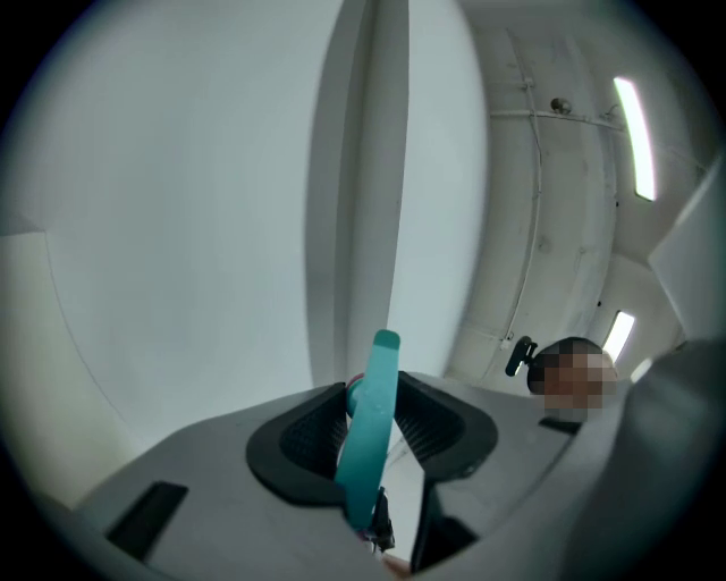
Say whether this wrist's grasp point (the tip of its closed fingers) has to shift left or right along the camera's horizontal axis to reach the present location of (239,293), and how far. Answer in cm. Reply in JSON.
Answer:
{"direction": "left", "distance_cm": 26.9}

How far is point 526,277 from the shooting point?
4.345 ft

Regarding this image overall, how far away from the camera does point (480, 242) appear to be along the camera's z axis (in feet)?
4.359

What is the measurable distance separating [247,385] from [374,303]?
15.81 inches

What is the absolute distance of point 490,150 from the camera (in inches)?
44.39

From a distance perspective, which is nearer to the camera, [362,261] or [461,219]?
[362,261]

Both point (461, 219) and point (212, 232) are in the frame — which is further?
point (461, 219)

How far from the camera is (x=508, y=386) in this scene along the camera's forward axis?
1.615 m

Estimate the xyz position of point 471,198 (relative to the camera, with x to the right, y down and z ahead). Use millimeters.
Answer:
(570, -500, 789)

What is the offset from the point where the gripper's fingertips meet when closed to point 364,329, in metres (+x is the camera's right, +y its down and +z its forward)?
(-0.016, 0.073, 0.410)

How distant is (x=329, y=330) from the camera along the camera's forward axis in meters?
0.519

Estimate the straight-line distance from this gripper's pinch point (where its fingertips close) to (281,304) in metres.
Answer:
0.345

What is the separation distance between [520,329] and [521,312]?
0.202 metres

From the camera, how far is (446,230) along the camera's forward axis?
1.960 feet

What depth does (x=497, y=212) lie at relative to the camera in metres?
1.371

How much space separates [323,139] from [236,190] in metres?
0.242

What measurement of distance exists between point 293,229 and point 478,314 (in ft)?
6.481

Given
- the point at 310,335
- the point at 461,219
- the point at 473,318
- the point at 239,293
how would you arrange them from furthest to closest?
the point at 473,318 > the point at 461,219 > the point at 310,335 > the point at 239,293

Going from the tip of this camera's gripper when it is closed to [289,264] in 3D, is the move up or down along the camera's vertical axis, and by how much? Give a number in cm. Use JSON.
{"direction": "up", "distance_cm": 10.9}

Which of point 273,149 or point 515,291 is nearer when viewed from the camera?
point 273,149

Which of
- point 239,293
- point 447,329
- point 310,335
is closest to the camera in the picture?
point 239,293

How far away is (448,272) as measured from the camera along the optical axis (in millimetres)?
752

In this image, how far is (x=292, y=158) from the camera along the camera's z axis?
0.981 ft

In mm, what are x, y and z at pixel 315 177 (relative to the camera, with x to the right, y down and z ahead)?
(-121, -264, 354)

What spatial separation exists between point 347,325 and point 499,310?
5.719 ft

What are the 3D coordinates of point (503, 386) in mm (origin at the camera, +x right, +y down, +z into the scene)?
(1730, 1245, 1662)

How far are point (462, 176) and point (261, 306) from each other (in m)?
0.886
